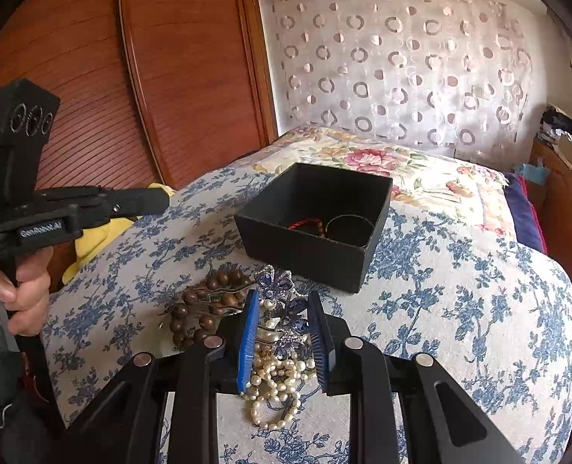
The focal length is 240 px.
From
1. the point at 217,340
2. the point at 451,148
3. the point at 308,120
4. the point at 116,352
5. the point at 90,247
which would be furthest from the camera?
the point at 308,120

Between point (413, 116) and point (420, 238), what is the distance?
6.121ft

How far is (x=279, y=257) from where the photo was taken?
22.3cm

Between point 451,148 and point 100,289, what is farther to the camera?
point 451,148

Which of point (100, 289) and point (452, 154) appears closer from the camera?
point (100, 289)

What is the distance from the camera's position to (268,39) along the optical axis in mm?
1694

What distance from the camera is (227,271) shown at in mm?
240

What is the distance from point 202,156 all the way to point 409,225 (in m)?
1.012

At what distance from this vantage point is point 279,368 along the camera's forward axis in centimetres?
14.9

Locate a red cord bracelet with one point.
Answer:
[303,222]

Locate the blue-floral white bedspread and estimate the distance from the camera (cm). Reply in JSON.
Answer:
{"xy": [456, 307], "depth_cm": 16.6}

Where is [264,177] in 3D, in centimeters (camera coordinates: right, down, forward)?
(-3.7, -9.4, 39.9)

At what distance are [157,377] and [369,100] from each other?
214.2cm

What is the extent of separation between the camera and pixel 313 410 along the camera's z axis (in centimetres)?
12.8

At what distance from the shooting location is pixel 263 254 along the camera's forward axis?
9.25 inches

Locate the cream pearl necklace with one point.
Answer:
(277, 379)

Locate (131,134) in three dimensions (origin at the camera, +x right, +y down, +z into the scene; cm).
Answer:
(-60.0, -38.6, 71.4)

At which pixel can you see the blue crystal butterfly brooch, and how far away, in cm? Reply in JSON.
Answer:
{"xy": [281, 288], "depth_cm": 12.7}

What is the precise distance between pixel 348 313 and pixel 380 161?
1.048 meters

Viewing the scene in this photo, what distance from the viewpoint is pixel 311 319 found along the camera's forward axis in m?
0.101

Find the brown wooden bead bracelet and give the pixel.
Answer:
(204, 307)

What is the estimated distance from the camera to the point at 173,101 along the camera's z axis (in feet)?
2.615
